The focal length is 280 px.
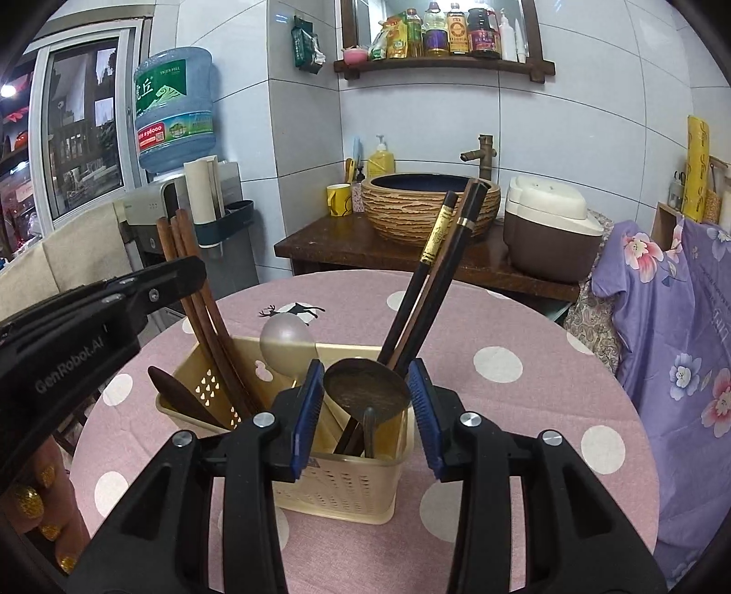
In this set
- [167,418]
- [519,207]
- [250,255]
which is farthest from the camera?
[250,255]

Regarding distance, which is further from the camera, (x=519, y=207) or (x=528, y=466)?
(x=519, y=207)

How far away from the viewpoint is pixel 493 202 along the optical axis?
0.603 meters

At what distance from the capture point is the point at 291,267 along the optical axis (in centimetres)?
86.2

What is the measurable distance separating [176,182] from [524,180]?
0.838 metres

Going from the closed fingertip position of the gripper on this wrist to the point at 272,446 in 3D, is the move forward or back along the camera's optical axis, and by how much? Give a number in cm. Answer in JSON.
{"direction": "back", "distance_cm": 5.9}

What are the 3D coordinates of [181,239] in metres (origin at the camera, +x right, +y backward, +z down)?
(-0.114, -0.143, -0.034)

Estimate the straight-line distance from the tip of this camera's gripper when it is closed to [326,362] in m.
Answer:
0.044

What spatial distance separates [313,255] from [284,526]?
62.3 centimetres

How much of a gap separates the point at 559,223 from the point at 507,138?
0.528 m

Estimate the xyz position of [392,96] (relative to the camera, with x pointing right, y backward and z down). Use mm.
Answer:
(92, -818, -710)

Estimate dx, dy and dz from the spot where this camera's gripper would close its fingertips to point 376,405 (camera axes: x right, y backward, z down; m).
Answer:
(0.003, 0.011, 0.013)

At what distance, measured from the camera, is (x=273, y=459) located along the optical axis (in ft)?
0.217

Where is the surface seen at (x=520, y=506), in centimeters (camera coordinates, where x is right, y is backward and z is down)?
(14.0, -17.2, 19.3)

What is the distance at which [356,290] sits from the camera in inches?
20.11

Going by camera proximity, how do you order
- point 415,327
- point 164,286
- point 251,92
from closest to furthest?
point 164,286, point 415,327, point 251,92

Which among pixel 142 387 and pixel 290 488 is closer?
pixel 290 488

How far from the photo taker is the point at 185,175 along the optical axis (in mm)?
547

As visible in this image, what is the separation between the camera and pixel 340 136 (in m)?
0.951

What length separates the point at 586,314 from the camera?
48.8 cm

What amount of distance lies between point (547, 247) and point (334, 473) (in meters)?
0.530

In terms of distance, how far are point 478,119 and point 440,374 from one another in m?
0.858

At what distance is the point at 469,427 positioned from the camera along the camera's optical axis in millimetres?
73

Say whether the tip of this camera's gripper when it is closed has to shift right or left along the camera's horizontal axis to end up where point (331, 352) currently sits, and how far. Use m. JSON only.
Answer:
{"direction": "left", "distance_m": 0.022}

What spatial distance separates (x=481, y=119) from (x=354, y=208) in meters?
0.549

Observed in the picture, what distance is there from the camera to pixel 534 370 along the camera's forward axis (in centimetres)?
31.5

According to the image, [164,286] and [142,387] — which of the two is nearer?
[164,286]
